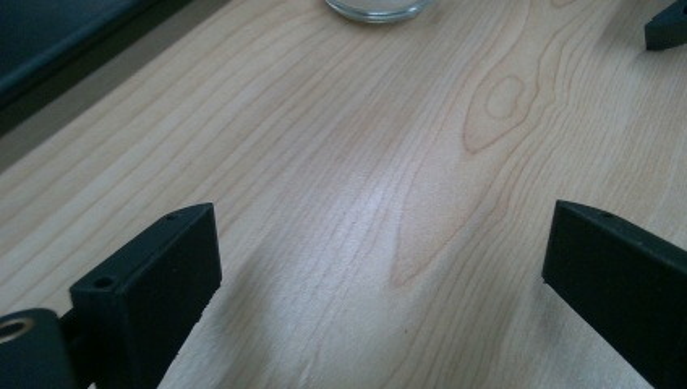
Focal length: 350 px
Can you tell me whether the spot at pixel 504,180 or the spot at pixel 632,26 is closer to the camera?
The spot at pixel 504,180.
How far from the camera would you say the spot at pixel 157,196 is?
130mm.
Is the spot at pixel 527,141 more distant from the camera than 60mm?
Yes.
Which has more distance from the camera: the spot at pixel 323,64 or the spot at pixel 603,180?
The spot at pixel 323,64.
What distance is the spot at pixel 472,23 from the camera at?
178mm.
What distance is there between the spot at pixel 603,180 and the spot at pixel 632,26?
100mm.
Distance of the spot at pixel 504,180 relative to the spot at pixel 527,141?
23mm.
